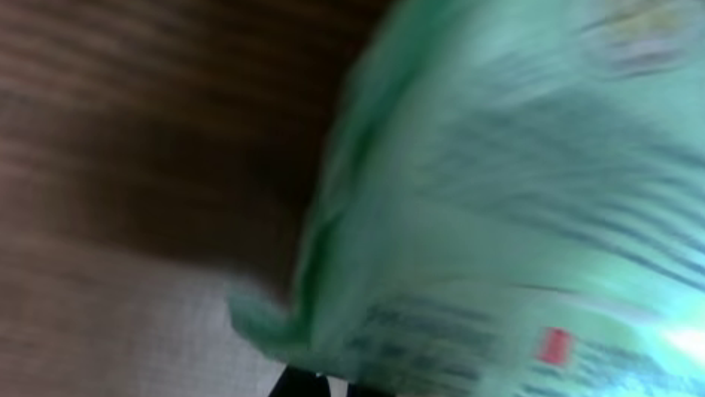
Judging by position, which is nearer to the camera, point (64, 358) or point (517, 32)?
point (517, 32)

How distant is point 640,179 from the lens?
91 mm

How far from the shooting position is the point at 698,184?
3.61 inches

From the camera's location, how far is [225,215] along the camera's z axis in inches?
3.68

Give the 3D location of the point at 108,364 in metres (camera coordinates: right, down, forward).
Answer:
(-0.055, 0.038, 0.105)

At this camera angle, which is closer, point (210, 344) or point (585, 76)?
point (585, 76)

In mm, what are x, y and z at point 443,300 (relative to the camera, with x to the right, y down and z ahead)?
(18, 20, 95)

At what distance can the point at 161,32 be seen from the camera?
0.080 metres

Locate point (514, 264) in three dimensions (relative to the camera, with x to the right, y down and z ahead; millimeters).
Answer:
(31, 13, 94)

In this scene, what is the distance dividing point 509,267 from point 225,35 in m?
0.067

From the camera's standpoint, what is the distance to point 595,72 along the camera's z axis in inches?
3.31

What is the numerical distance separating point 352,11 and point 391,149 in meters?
0.024

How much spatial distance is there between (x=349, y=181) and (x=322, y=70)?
0.020 meters

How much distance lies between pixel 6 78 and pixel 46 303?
4.7 centimetres

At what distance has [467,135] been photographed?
3.37 inches

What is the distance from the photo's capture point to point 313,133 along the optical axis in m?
0.089

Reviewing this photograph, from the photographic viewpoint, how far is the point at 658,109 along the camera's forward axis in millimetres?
87

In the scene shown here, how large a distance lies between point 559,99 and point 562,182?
0.015m

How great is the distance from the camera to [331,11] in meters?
0.081

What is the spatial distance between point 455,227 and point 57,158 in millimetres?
75
